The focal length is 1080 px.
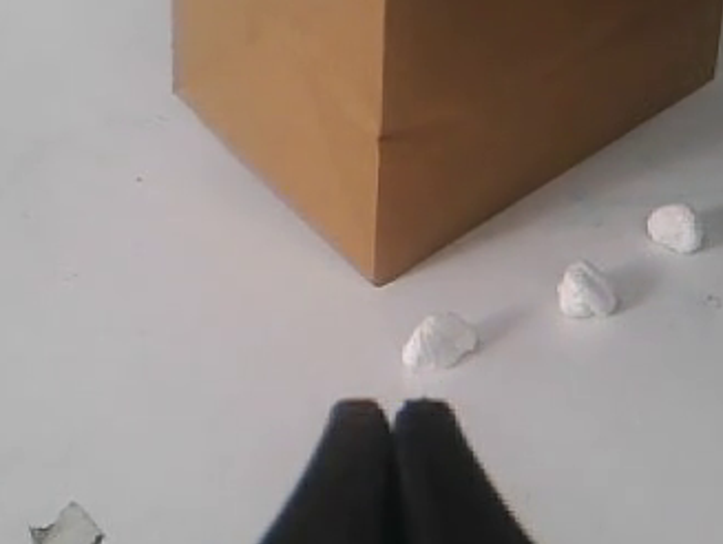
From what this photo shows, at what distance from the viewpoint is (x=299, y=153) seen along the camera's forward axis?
0.409 metres

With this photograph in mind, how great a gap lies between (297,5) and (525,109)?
0.095 m

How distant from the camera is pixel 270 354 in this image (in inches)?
14.90

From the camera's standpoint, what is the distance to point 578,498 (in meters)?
0.320

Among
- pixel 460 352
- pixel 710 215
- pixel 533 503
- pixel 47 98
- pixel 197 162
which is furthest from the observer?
pixel 47 98

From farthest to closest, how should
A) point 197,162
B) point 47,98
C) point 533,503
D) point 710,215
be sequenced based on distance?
point 47,98 > point 197,162 > point 710,215 > point 533,503

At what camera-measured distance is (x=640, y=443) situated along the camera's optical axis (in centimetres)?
33.4

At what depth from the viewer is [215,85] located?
0.450 metres

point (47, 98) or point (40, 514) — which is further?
point (47, 98)

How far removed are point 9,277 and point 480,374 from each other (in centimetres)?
19.1

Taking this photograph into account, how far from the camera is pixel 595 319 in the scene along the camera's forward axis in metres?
0.378

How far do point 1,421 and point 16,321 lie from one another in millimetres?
51

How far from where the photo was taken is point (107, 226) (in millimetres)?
449

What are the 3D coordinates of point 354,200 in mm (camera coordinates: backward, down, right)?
(-386, -26, -2)

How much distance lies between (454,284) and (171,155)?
15.9 cm

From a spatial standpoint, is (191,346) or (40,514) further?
(191,346)

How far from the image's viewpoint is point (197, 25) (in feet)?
1.452

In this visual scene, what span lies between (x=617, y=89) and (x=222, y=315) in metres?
0.186

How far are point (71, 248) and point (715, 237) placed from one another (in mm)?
251

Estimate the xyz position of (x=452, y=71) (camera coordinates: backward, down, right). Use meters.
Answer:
(-0.355, -0.066, 0.030)

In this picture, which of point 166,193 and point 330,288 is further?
point 166,193

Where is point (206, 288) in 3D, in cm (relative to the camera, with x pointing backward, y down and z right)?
(-41.1, 0.6, -5.8)

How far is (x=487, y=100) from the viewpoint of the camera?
1.242ft
